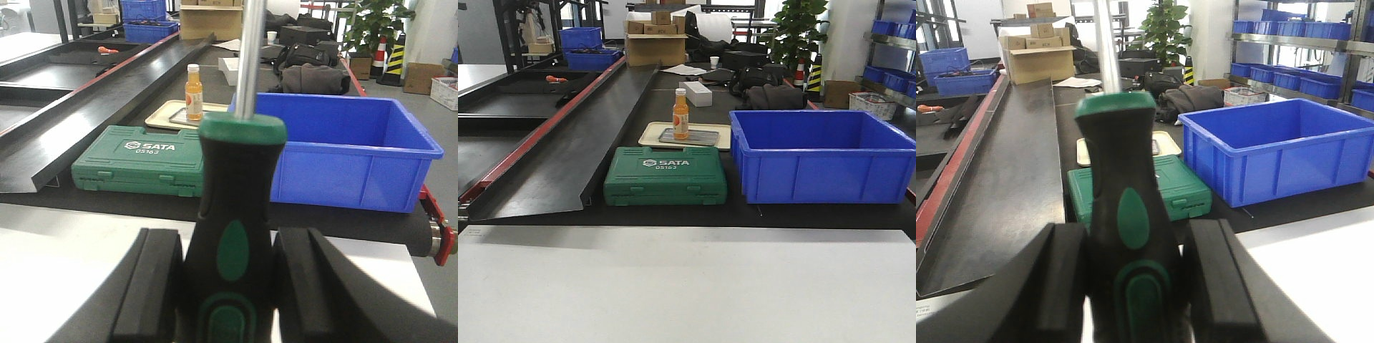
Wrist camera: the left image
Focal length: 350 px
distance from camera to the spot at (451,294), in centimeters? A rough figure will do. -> 155 cm
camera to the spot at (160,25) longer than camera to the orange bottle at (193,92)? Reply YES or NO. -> YES
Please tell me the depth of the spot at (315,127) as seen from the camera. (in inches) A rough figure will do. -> 43 in
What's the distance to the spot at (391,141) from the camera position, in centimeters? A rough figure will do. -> 99 cm
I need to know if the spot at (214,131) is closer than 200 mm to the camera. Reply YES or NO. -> YES
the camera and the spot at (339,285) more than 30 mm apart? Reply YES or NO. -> YES
